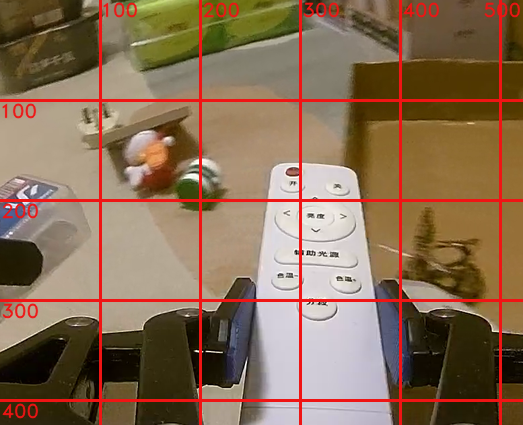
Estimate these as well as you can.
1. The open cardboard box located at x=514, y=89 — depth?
Somewhere near 429 mm.
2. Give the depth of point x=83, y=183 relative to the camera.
467 mm, roughly.
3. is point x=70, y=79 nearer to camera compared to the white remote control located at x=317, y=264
No.
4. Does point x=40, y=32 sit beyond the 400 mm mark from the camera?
Yes.
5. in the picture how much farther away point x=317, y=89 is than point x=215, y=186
149 mm.
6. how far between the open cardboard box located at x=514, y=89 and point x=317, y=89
Just about 222 mm.
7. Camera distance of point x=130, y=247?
Looks like 385 mm.
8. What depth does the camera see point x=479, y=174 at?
Estimated at 391 mm.
